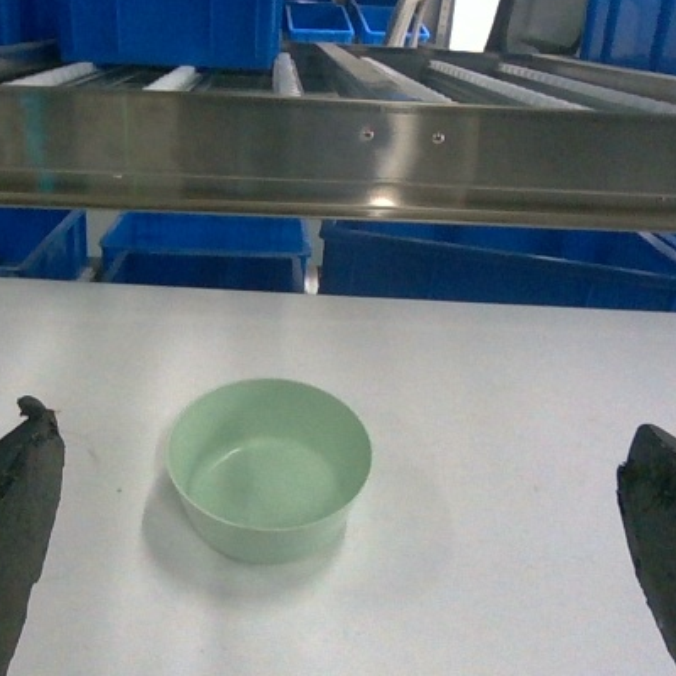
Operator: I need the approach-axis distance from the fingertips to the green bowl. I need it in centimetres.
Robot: About 24 cm, forward only.
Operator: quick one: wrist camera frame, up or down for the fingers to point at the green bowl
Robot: Should be down.
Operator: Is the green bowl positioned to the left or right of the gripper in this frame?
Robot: left
